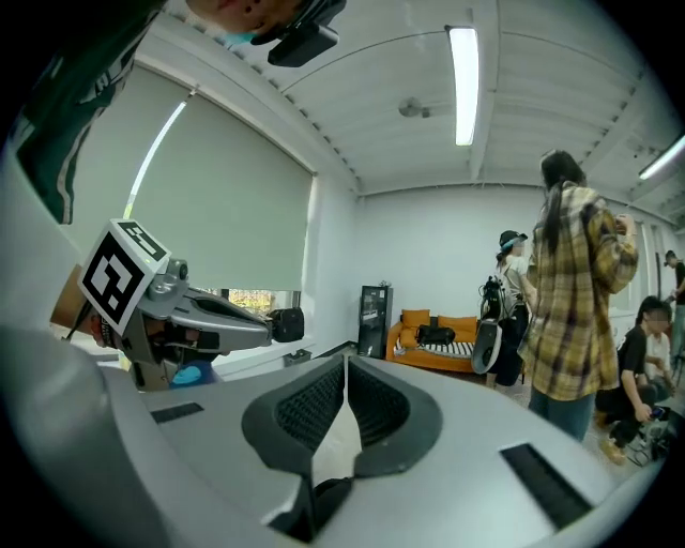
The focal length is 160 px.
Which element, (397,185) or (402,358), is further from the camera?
(397,185)

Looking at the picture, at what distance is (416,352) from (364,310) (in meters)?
1.027

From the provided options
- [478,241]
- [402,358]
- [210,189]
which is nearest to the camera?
[210,189]

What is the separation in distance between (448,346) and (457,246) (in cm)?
163.1

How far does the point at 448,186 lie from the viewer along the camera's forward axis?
256.2 centimetres

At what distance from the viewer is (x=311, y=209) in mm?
2332

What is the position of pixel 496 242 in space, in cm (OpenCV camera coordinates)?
(251.9, -53.1, 212.0)

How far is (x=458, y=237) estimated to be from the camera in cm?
243.6

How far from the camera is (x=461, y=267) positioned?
7.783ft

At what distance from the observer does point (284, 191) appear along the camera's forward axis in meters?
1.887

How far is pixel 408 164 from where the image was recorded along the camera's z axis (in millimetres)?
2453

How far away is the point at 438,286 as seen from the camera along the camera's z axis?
2519mm

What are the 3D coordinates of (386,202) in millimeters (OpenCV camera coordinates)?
(842, -1452, 3103)

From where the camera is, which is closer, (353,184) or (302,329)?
(302,329)

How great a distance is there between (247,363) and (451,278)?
3005 mm

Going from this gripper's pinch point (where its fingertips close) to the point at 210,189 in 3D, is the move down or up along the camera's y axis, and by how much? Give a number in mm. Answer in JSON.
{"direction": "up", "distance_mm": 799}

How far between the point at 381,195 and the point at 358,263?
1.537 metres

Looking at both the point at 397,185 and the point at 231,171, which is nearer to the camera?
the point at 231,171

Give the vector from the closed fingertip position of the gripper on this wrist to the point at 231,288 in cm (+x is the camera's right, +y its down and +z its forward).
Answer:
(-106.0, 8.2, 123.5)

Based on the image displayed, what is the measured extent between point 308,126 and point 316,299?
2.351 metres

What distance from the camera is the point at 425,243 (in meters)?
2.694

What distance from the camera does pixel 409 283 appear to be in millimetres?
2744

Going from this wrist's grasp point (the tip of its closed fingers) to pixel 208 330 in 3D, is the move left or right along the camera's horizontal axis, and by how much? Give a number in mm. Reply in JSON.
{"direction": "left", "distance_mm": 126}

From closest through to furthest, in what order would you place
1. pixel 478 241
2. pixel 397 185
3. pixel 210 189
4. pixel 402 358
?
pixel 210 189 < pixel 402 358 < pixel 478 241 < pixel 397 185

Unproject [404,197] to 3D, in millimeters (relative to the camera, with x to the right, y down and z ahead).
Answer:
(1160, -1521, 2952)

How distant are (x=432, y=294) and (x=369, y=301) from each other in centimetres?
109.0

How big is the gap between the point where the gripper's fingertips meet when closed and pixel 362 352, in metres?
2.713
